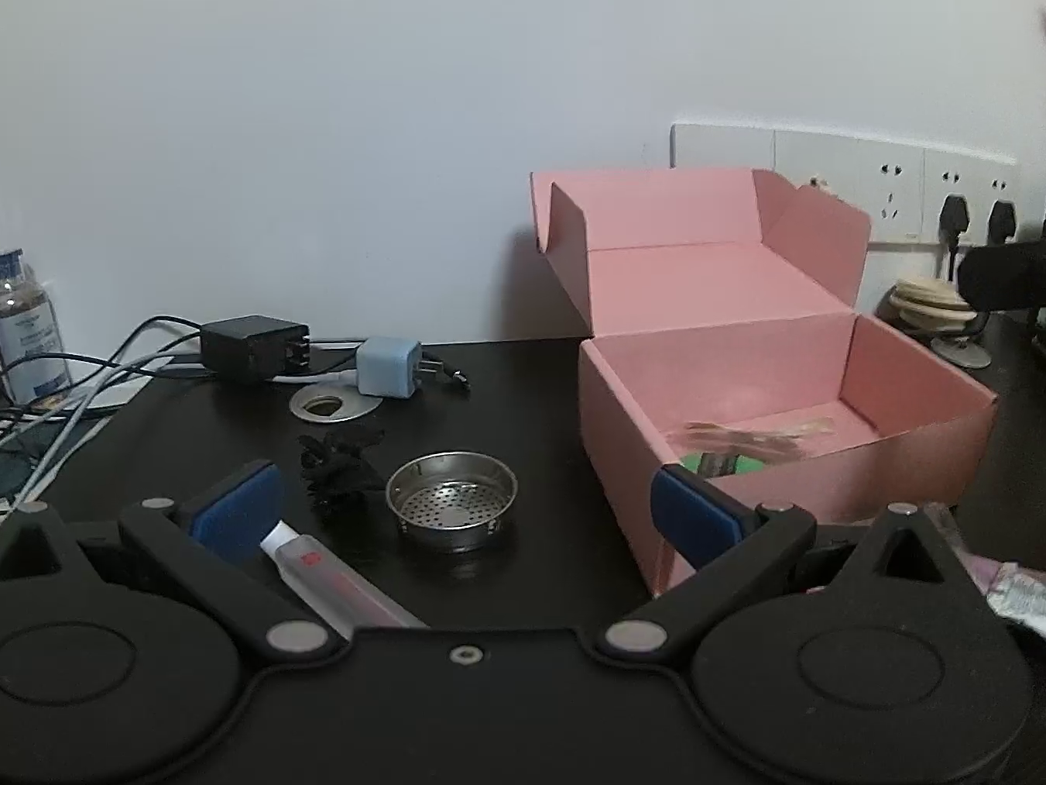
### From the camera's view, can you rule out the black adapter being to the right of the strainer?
yes

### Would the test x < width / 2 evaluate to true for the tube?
yes

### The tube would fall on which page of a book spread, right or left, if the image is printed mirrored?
right

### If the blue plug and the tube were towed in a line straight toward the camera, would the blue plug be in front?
no

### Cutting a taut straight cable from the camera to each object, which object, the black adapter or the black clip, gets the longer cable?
the black adapter

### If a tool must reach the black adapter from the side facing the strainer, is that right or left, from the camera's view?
right

